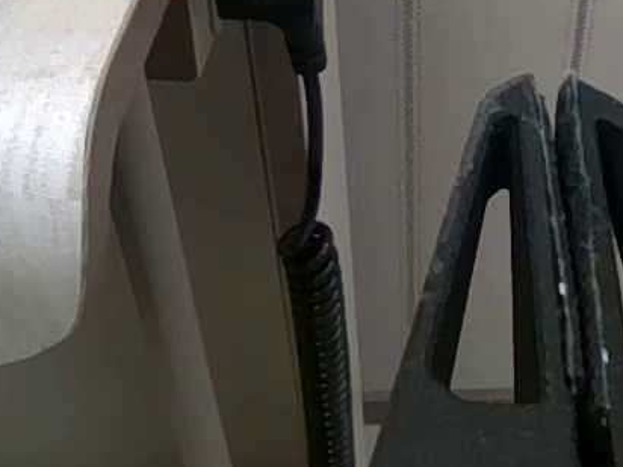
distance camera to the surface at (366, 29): 28.1 in
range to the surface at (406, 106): 30.1 in
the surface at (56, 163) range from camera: 9.3 in
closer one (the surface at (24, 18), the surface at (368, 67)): the surface at (24, 18)
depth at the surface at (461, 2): 27.2 in
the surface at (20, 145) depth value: 9.3 in
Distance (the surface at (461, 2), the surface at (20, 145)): 20.0 in
